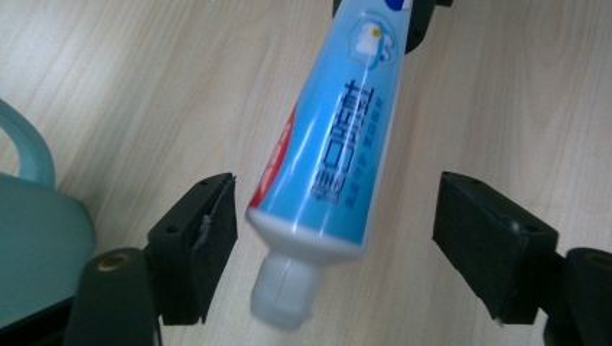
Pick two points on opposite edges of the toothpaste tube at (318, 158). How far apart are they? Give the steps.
Physical span ≈ 2.8 cm
Endpoints: (275, 149), (378, 171)
Span in pixels = √((378 − 275)² + (171 − 149)²) = 105 px
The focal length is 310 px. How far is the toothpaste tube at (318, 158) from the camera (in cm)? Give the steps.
Distance from the camera = focal length × physical span / span in pixels = 310 × 2.8 / 105 = 8.3 cm
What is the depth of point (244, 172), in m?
0.178
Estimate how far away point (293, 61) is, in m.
0.192
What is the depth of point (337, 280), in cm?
16.0
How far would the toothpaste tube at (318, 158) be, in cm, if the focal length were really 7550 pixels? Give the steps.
Distance from the camera = focal length × physical span / span in pixels = 7550 × 2.8 / 105 = 201.3 cm
